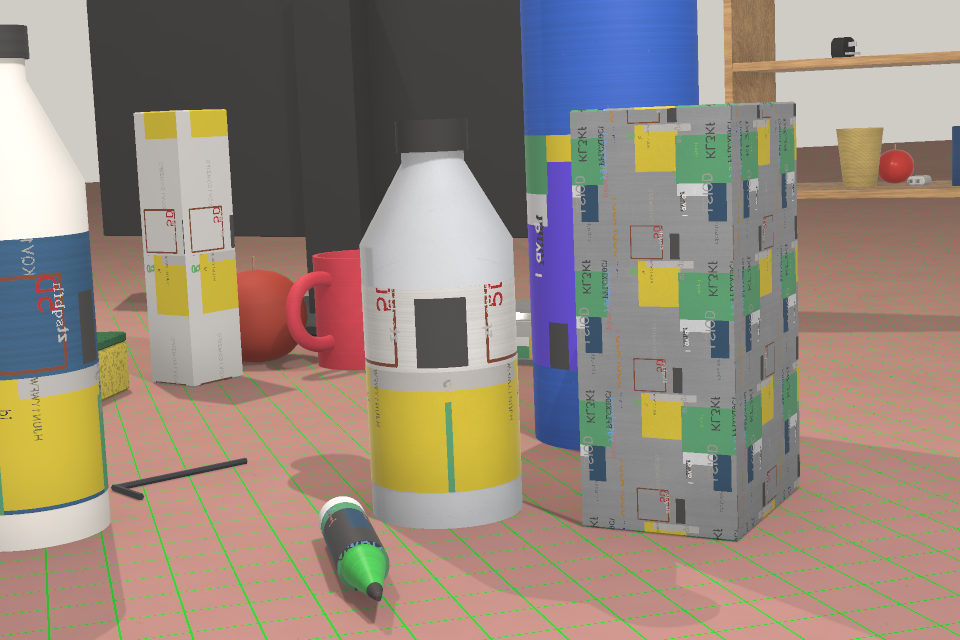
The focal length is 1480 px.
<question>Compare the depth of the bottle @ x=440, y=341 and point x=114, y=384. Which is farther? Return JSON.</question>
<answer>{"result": "point x=114, y=384"}</answer>
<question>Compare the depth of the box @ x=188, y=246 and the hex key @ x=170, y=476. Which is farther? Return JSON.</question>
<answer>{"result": "box"}</answer>
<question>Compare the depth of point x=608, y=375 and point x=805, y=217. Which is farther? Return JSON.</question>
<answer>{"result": "point x=805, y=217"}</answer>
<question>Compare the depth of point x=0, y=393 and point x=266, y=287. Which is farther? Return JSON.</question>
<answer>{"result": "point x=266, y=287"}</answer>
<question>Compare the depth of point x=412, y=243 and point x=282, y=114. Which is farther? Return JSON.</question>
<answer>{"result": "point x=282, y=114"}</answer>
